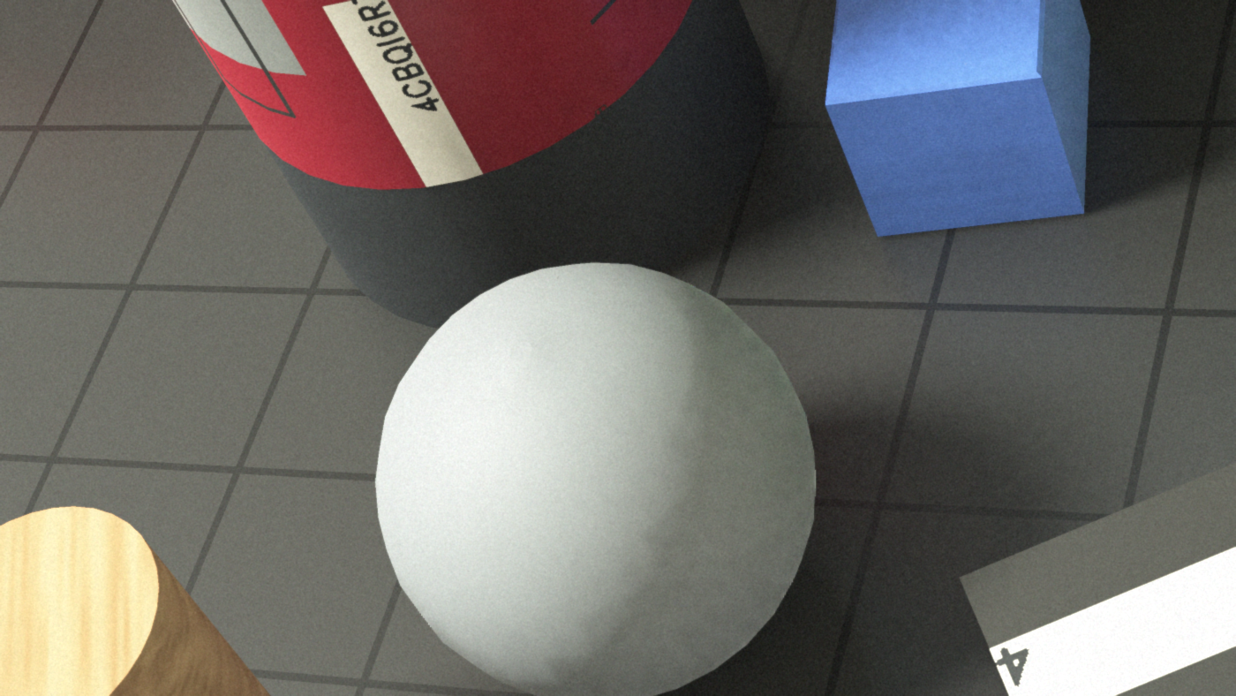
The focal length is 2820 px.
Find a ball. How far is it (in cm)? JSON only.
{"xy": [596, 482], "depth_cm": 39.6}
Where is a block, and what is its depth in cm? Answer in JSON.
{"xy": [961, 109], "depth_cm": 45.7}
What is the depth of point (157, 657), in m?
0.393
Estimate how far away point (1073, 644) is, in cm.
40.4
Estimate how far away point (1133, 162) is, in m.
0.478
